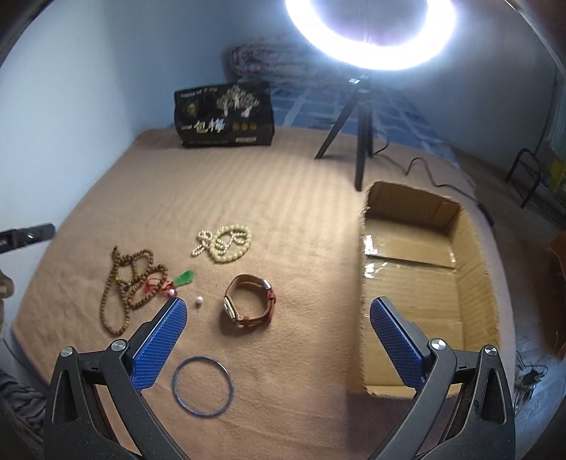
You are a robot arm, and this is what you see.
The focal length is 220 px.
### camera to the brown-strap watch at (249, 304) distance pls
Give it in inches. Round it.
Around 9 in.

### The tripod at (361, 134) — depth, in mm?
It's 327 mm away.

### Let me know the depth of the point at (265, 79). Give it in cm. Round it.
That's 91 cm.

